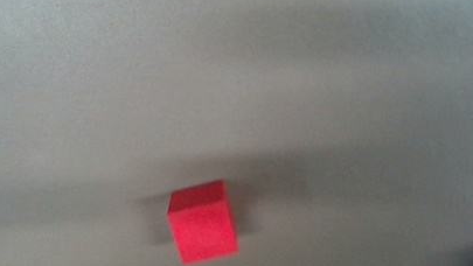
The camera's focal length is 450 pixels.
Operator: Would the red cube at (200, 219) make it through a 3in-wide passage? True or false?
Robot: true
Operator: Find the depth of the red cube at (200, 219). (in inches)
Robot: Close to 10.1in.
